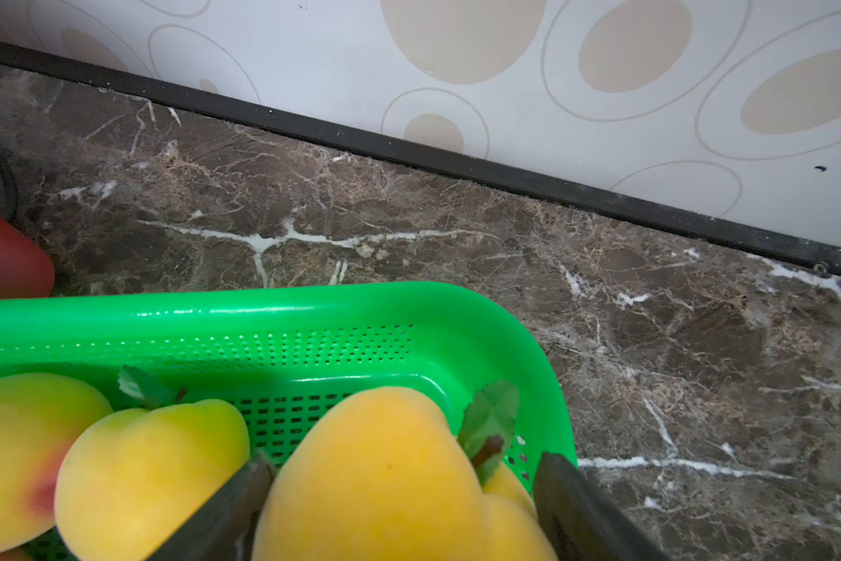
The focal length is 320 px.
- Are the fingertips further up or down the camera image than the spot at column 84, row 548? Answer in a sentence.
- In the camera image, the fingertips appear further up.
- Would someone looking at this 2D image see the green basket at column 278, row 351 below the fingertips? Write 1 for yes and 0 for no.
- 0.
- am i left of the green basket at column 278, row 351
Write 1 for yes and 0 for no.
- 0
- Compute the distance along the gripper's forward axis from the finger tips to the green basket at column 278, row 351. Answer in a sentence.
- Looking down the gripper's axis, the fingertips are behind the green basket at column 278, row 351 by 0.091 meters.
